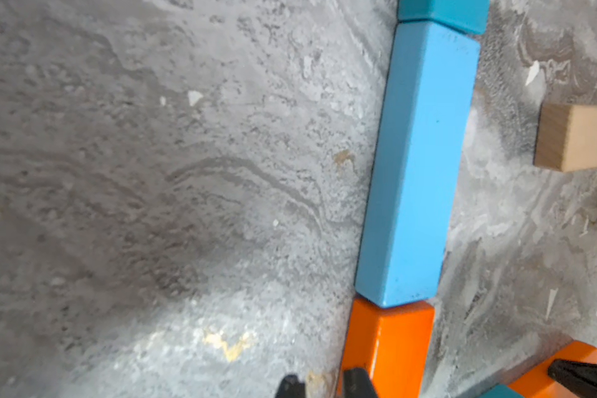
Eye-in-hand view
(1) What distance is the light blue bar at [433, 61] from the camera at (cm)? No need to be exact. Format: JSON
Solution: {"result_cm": 13}
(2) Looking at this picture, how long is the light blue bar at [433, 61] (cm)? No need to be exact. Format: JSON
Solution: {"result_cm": 9}
